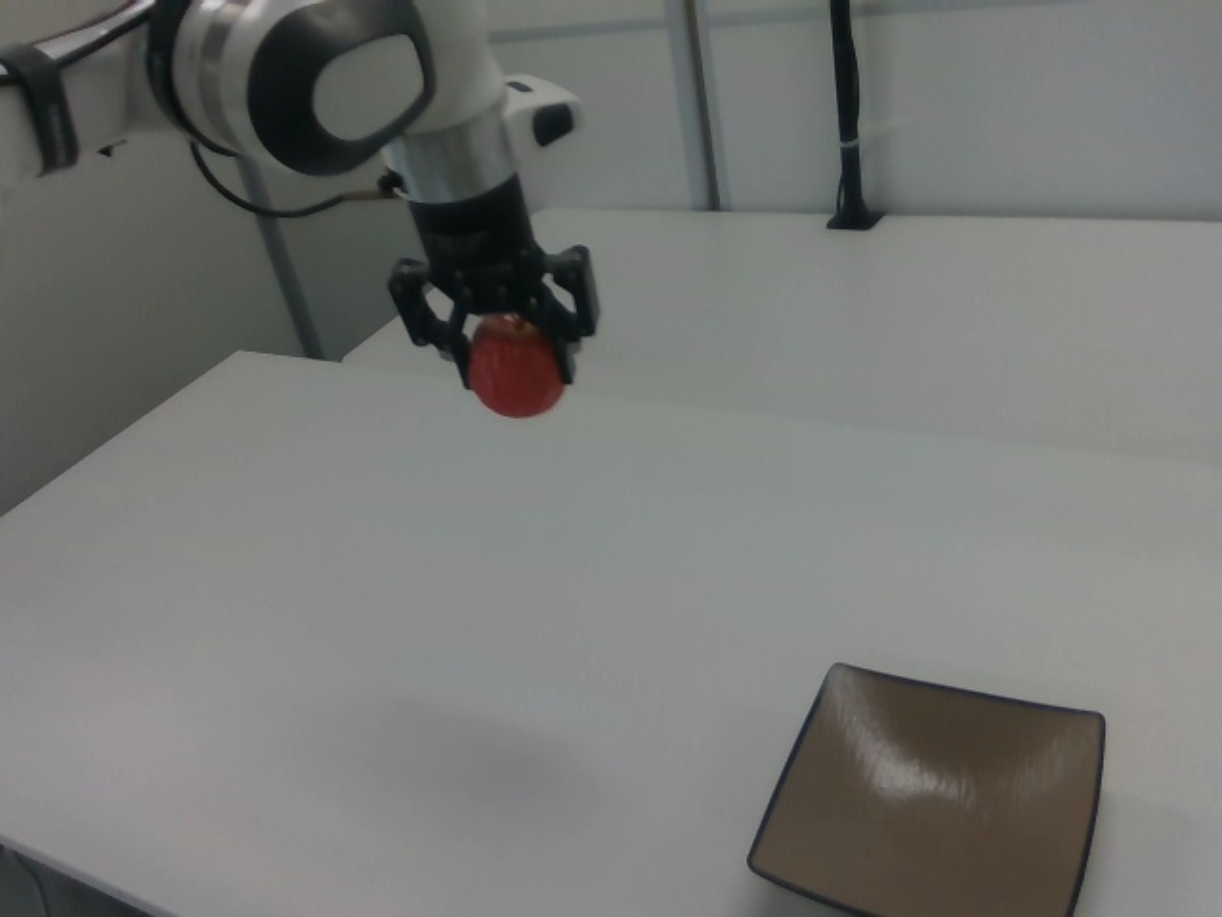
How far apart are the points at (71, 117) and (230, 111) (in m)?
0.091
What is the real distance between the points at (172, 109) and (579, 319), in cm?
28.9
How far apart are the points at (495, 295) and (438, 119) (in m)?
0.149
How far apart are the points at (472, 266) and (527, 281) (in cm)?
4.8
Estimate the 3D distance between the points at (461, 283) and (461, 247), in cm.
5.0
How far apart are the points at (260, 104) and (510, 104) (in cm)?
17.2
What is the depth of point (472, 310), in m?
0.813
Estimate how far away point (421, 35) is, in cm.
63.4
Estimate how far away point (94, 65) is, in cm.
62.9
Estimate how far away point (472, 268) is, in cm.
75.7
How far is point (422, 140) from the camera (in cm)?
68.9
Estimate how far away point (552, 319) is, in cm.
80.9
